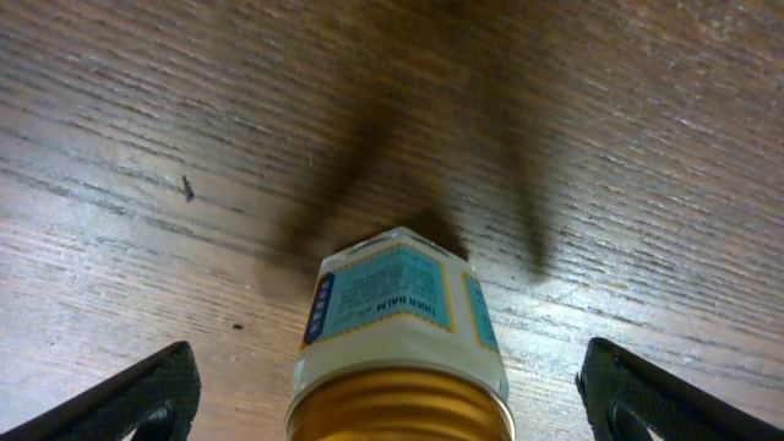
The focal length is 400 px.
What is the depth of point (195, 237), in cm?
10.0
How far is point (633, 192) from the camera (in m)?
0.093
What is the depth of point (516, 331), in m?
0.115
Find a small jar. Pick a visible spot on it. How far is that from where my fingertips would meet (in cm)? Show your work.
Where the fingertips would meet: pixel (388, 362), depth: about 9.5 cm
Small jar: pixel (401, 375), depth: about 6.1 cm
Forward = object depth - fingertip depth = 6.1 - 9.5 = -3.4 cm
Right of the fingertips: about 0.2 cm
Down from the fingertips: about -1.0 cm
Straight-line distance = sqrt(forward^2 + right^2 + down^2) = sqrt((-3.4)^2 + 0.2^2 + (-1.0)^2) = 3.5 cm
